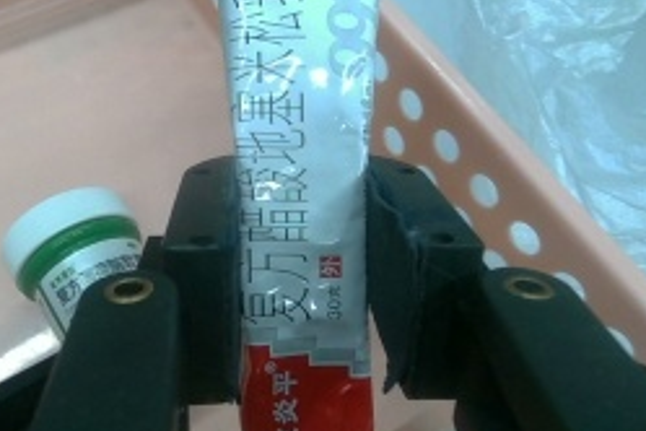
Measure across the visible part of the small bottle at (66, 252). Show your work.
Real size: about 3.8 cm
Endpoints: (26, 292), (121, 200)
Size in pixels = sqrt((121 - 26)^2 + (292 - 200)^2) = 132 px
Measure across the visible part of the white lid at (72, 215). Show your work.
Real size: about 3.5 cm
Endpoints: (3, 252), (113, 194)
Size in pixels = sqrt((113 - 3)^2 + (252 - 194)^2) = 124 px
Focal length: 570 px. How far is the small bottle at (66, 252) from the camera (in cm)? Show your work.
Distance = focal length * real size / size in pixels = 570 * 3.8 / 132 = 16.4 cm
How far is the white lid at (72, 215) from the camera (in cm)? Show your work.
Distance = focal length * real size / size in pixels = 570 * 3.5 / 124 = 16.1 cm
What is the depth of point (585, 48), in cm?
24.8
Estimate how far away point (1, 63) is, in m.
0.230
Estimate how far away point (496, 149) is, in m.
0.129
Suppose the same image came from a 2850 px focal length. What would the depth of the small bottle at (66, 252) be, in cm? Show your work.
Distance = focal length * real size / size in pixels = 2850 * 3.8 / 132 = 82.0 cm
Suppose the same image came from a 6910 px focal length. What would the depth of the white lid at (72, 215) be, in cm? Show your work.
Distance = focal length * real size / size in pixels = 6910 * 3.5 / 124 = 195.0 cm
